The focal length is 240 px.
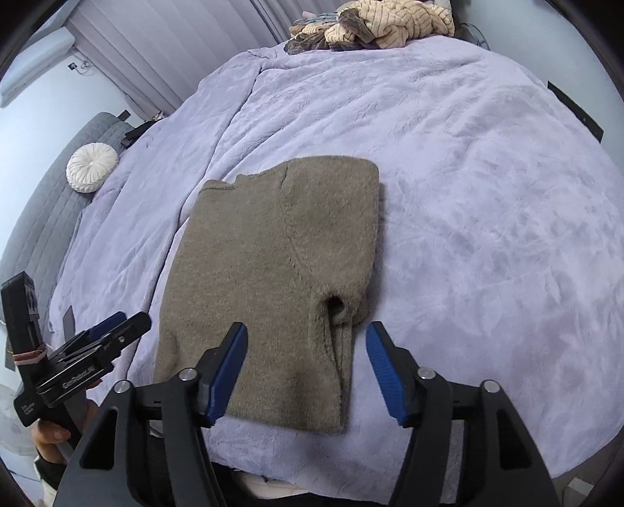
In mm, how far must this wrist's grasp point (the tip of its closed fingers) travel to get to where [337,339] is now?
39

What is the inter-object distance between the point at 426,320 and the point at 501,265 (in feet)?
0.252

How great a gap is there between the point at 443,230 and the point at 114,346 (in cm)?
28.6

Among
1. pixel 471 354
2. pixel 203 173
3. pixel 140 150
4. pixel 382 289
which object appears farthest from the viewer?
pixel 140 150

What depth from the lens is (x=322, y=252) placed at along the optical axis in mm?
192

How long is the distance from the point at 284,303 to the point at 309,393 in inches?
2.77

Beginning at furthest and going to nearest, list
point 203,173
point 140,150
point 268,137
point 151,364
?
point 140,150 → point 203,173 → point 268,137 → point 151,364

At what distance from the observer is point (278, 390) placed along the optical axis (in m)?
0.149

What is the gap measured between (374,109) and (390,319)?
319 millimetres

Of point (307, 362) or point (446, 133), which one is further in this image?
point (446, 133)

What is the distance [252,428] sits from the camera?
0.526 feet

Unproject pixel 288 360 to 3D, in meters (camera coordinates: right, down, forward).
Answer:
(-0.013, 0.065, 0.160)

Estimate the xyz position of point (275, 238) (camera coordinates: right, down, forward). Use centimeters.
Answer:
(-2.7, -2.6, 21.5)

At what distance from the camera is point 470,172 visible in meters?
0.189

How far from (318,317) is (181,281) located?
0.523 feet

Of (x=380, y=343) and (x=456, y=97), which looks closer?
(x=380, y=343)

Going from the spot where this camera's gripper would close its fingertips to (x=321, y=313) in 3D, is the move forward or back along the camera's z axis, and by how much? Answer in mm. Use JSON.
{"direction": "forward", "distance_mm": 27}

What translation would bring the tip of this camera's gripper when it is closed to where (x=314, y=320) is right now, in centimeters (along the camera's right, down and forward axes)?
(0.5, 0.0, 3.0)

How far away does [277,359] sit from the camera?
0.533 feet

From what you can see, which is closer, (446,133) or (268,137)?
(446,133)

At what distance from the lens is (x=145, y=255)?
0.379 meters

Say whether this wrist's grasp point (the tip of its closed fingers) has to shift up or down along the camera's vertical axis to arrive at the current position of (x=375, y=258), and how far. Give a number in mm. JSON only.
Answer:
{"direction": "up", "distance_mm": 44}

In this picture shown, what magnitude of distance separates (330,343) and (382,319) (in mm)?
44

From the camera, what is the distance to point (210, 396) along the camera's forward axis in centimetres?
6.6

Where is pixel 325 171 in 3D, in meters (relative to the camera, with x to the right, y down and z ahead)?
(0.020, -0.096, 0.226)

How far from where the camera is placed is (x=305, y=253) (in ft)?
0.641
